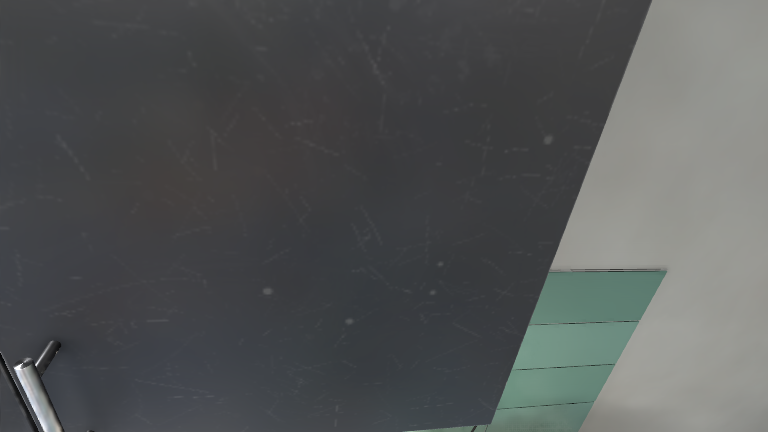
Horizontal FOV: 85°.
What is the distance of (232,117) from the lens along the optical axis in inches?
11.47

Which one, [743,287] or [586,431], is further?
[586,431]

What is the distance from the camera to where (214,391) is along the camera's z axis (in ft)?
1.400

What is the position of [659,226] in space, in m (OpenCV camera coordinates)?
(0.566, 0.022, 0.859)

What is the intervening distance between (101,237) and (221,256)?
8.8cm

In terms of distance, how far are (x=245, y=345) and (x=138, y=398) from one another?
0.411 feet

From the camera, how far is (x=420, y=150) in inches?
12.85

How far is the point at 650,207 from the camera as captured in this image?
32.65 inches

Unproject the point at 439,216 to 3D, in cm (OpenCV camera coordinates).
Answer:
(4.8, 0.0, 36.1)

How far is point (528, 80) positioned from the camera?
311mm

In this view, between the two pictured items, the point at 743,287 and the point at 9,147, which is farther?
the point at 743,287

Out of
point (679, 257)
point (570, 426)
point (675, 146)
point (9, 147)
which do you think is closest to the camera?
point (9, 147)

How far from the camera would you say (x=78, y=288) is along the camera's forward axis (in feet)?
1.120

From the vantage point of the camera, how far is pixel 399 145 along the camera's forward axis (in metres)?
0.321

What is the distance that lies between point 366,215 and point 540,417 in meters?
1.062

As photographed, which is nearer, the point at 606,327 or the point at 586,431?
the point at 606,327

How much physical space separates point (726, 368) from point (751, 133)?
75.7 cm

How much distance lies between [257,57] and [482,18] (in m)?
0.153

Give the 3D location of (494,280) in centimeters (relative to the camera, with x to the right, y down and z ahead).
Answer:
(10.8, 6.3, 40.9)

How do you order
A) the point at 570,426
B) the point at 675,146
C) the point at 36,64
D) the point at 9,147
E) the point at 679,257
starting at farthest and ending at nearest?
1. the point at 570,426
2. the point at 679,257
3. the point at 675,146
4. the point at 9,147
5. the point at 36,64

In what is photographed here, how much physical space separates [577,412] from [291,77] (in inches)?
48.69

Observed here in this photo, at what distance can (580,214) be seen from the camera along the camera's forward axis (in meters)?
0.811

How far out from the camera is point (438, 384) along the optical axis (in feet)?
1.567
